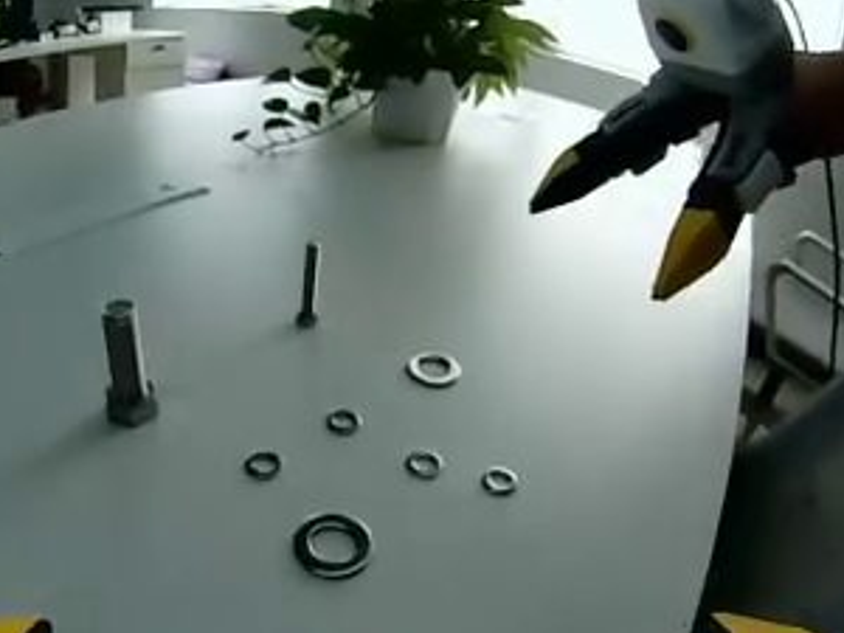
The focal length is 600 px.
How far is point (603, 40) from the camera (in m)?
2.138
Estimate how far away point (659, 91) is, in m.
0.286
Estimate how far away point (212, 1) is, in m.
3.375
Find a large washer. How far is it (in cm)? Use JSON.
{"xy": [333, 547], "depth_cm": 26.1}
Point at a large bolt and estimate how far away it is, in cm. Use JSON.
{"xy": [122, 367], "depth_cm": 29.6}
